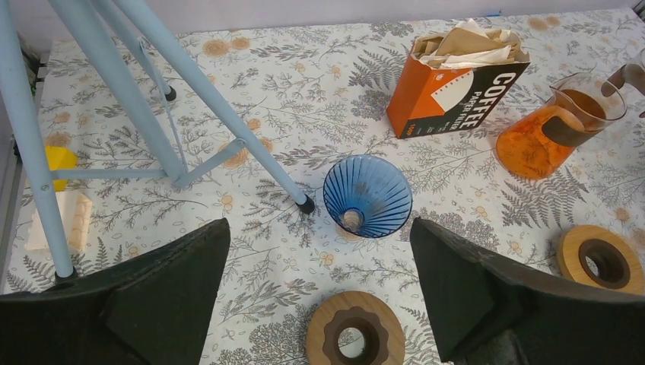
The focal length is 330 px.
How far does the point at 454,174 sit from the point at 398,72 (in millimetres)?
198

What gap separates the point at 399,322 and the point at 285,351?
0.122m

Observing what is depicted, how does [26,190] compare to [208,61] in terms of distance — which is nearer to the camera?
[26,190]

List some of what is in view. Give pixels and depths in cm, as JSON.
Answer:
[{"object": "coffee filters", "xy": [468, 42], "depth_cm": 37.0}, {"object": "orange filter box", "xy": [456, 91], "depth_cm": 40.5}, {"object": "blue stand", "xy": [204, 86], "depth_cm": 22.8}]

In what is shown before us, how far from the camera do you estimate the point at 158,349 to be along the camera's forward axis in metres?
0.087

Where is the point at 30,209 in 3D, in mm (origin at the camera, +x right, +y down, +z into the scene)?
(-342, 27, 376)

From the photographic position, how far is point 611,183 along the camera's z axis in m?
0.482

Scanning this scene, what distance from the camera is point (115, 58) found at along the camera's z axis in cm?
22.7

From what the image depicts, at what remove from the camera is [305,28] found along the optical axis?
562 millimetres

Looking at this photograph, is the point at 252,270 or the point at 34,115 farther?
the point at 252,270

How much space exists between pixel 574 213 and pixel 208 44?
1.970 ft

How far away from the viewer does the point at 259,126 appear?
0.460 m

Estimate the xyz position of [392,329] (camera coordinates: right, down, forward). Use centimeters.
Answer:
(7.0, 14.7, 33.3)

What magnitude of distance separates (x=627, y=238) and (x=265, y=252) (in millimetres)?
486

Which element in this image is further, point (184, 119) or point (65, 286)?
point (184, 119)

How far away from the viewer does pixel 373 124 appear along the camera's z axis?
0.483m

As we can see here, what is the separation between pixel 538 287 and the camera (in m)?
0.071

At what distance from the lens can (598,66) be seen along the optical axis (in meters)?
0.600
